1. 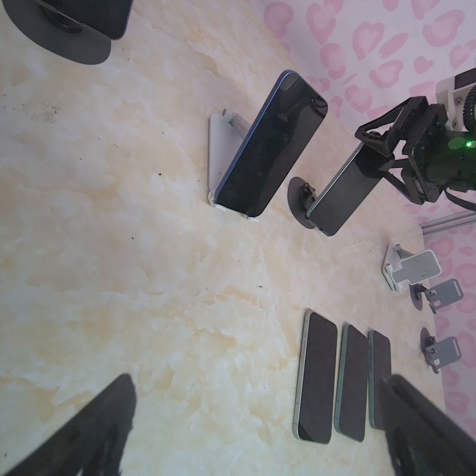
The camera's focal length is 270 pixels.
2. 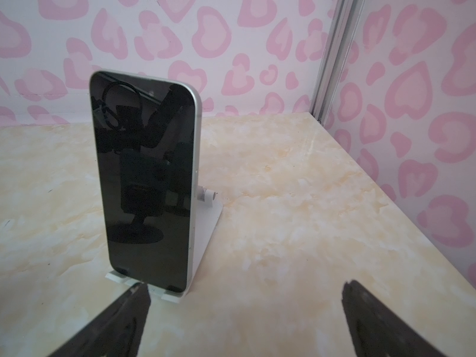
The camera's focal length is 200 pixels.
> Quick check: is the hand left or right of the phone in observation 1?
left
